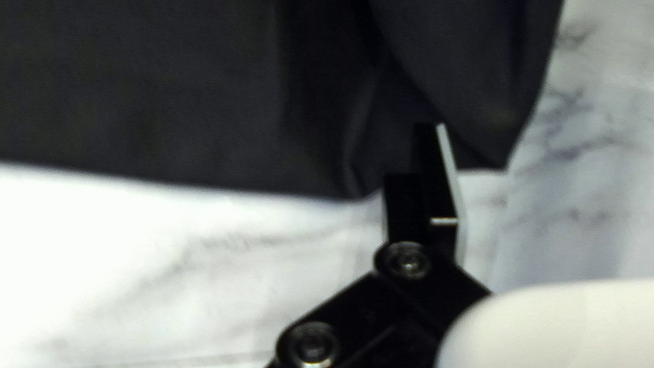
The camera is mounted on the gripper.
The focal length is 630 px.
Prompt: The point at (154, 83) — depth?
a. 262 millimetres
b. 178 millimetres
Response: b

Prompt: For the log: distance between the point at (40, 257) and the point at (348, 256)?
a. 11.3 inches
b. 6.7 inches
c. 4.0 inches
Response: c

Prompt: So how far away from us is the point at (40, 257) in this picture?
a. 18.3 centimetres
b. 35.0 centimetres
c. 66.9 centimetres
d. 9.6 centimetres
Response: a

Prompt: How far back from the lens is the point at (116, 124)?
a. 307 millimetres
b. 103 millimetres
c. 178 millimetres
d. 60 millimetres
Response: c

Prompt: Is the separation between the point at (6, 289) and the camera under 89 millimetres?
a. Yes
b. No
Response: b

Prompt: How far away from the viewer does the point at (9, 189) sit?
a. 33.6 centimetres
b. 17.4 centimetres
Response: b

